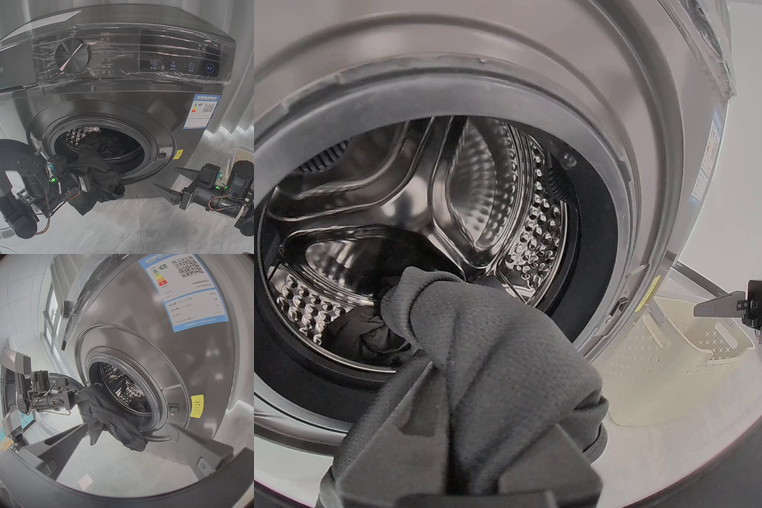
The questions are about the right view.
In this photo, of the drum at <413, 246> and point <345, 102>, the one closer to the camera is point <345, 102>.
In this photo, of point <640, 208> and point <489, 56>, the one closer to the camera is point <489, 56>.
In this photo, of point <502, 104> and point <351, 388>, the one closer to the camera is point <502, 104>.
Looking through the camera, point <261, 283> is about 10.9 cm away.
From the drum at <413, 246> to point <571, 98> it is 37.7 cm.
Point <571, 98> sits 9.1 cm from the camera.
